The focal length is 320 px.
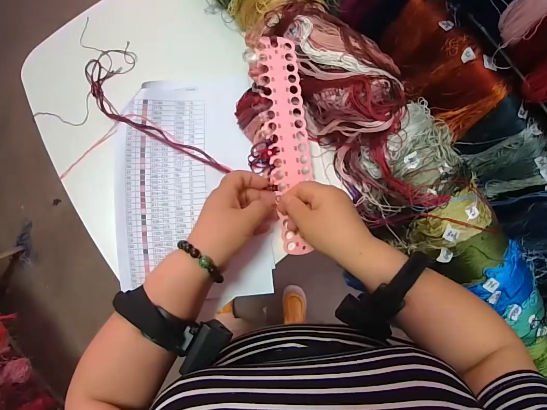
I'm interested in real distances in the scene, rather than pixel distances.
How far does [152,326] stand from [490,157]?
0.529 m

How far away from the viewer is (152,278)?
0.994 ft

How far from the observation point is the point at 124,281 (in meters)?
0.387

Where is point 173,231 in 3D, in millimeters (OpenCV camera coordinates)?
(-134, 35, 410)

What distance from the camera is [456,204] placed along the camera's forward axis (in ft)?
1.185

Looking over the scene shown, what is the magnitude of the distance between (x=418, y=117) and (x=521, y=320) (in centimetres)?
33.9

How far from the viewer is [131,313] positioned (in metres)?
0.283

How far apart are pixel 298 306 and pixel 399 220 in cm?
92.8

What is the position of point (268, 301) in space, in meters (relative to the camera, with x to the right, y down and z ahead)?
(-0.029, 0.417, 1.338)

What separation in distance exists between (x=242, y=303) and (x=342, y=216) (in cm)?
107.4

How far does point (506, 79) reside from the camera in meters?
0.349

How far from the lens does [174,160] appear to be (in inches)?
16.69

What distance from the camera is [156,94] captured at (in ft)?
1.395

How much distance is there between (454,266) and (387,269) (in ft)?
0.457

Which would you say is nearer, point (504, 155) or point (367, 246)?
point (367, 246)

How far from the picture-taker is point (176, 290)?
0.952 ft

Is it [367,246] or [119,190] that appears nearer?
[367,246]

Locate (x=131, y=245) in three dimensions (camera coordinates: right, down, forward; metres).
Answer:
(-0.192, 0.053, 0.397)

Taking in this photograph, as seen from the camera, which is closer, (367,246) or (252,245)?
(367,246)

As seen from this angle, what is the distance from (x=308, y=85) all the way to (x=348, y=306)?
0.288 meters

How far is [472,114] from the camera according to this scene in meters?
0.414
